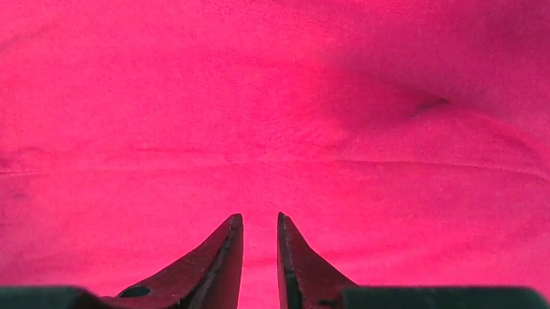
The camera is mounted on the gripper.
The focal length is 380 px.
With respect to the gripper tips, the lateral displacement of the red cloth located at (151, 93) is 59 mm left.
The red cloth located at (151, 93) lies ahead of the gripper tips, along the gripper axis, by 77 mm.
